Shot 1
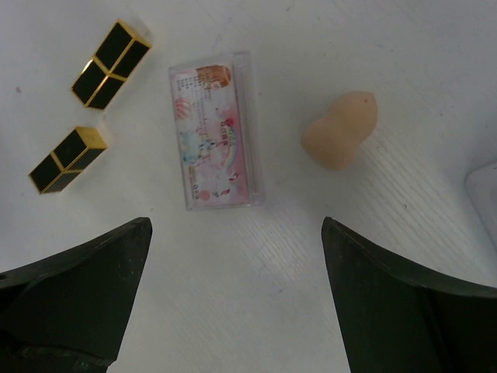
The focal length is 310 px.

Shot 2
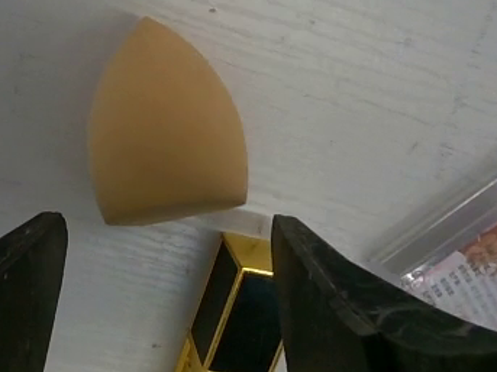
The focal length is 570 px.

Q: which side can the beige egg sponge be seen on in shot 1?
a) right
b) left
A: a
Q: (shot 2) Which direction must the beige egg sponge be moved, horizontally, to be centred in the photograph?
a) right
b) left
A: a
